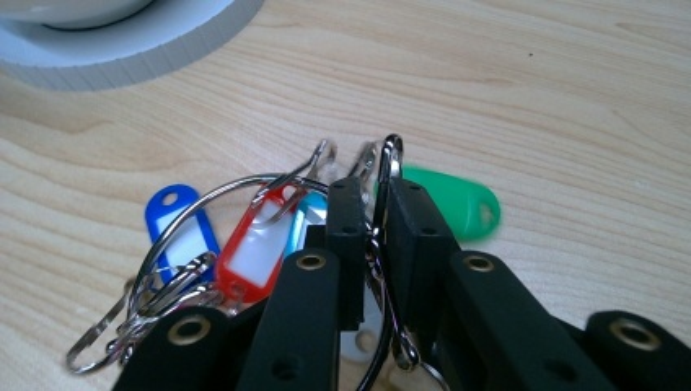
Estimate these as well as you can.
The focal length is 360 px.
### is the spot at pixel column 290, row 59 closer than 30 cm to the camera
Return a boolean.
True

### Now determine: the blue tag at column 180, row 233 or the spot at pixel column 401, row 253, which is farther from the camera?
The blue tag at column 180, row 233.

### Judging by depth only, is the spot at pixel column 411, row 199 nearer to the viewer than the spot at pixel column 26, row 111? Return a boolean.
True

